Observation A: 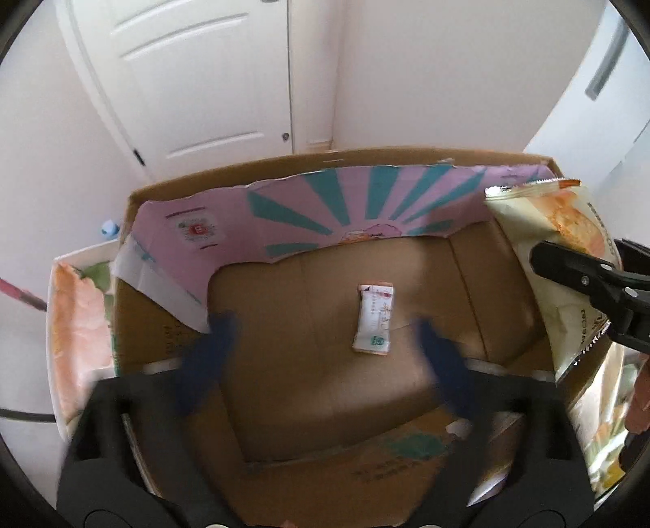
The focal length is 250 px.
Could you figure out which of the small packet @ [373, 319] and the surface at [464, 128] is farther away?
The surface at [464, 128]
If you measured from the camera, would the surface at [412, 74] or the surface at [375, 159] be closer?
The surface at [375, 159]
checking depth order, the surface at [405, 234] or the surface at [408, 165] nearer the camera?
The surface at [408, 165]
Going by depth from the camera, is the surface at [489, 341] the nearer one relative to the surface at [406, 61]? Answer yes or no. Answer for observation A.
Yes
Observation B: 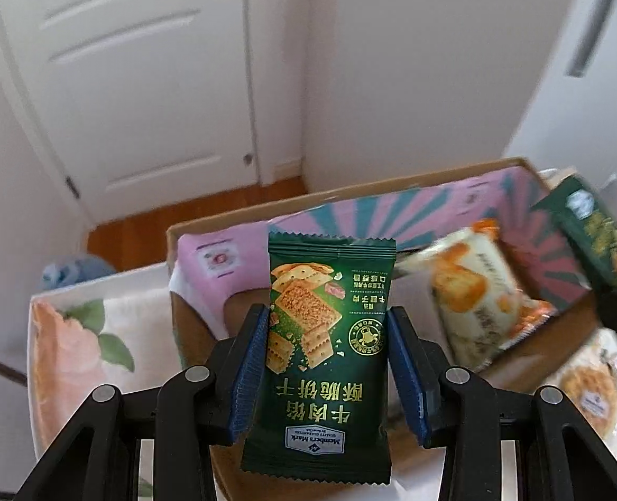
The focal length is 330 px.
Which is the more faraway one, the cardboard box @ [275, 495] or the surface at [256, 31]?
The surface at [256, 31]
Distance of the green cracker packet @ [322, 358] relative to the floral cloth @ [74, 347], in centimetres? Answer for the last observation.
27.5 centimeters
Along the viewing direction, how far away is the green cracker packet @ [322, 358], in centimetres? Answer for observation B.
10.7 centimeters
